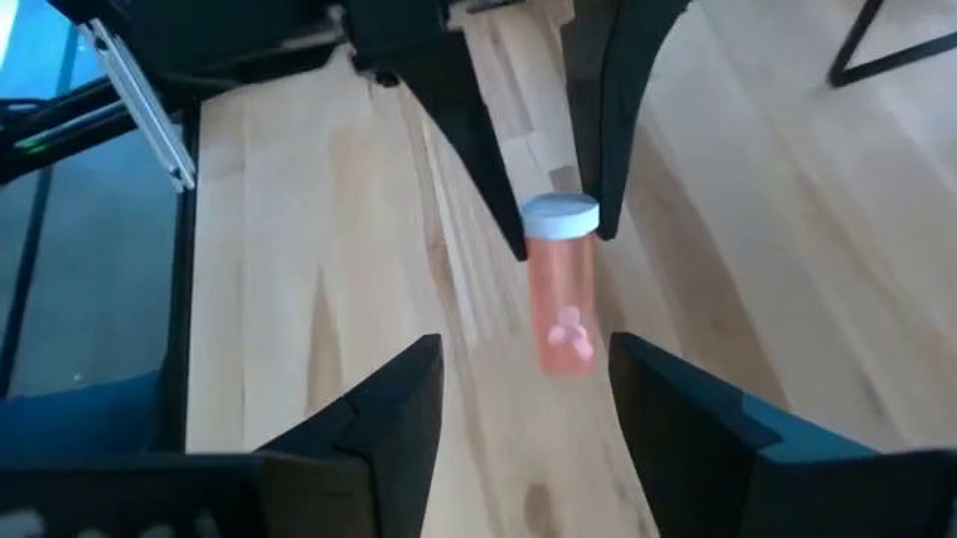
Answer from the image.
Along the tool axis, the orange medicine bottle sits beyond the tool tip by 3.8 cm.
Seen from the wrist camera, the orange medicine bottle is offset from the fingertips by 1.0 cm right.
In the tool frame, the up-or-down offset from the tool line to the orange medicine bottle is 2.2 cm up.
